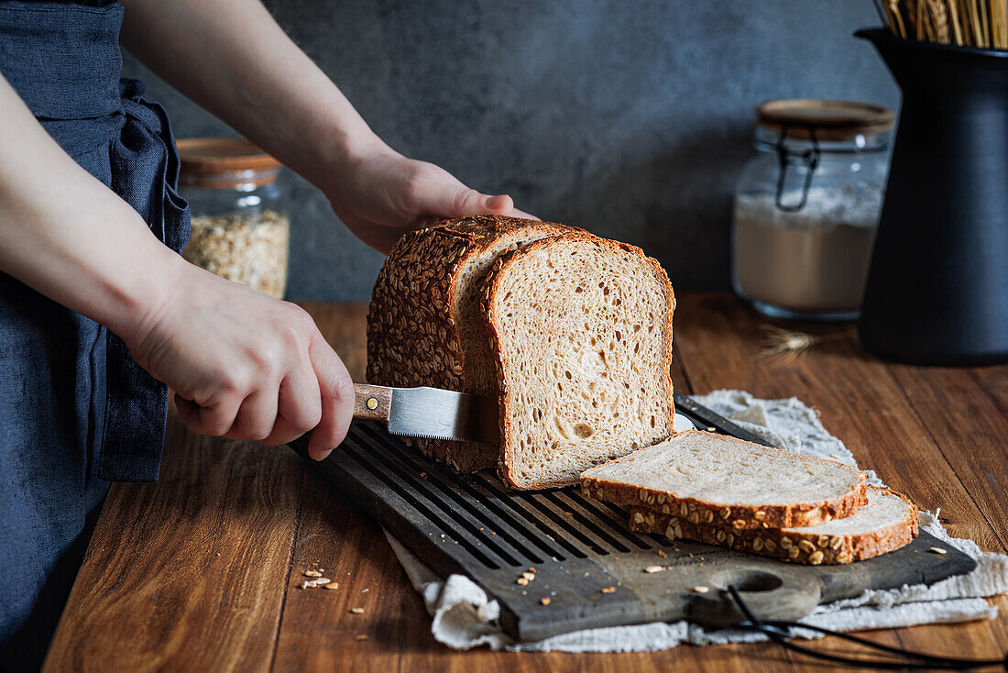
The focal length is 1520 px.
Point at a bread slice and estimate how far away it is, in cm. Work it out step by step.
Location: (729, 482)
Endpoints: (583, 474), (863, 492)
Size in the image = √((863 − 583)² + (492 − 474)²) = 281 px
Real size ≈ 12.3 cm
Distance from the camera = focal length × real size / size in the image = 1520 × 12.3 / 281 = 66.5 cm
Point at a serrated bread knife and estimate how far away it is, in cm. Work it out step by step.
Location: (429, 412)
Endpoints: (354, 401), (497, 423)
Size in the image = √((497 − 354)² + (423 − 401)²) = 145 px
Real size ≈ 6.6 cm
Distance from the camera = focal length × real size / size in the image = 1520 × 6.6 / 145 = 69.2 cm
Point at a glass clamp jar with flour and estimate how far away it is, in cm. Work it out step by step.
Location: (810, 207)
Endpoints: (788, 318), (833, 102)
Size in the image = √((833 − 788)² + (318 − 102)²) = 221 px
Real size ≈ 14.5 cm
Distance from the camera = focal length × real size / size in the image = 1520 × 14.5 / 221 = 99.7 cm
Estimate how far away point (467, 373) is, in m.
0.72
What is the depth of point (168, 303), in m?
0.60
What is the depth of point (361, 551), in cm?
67.0
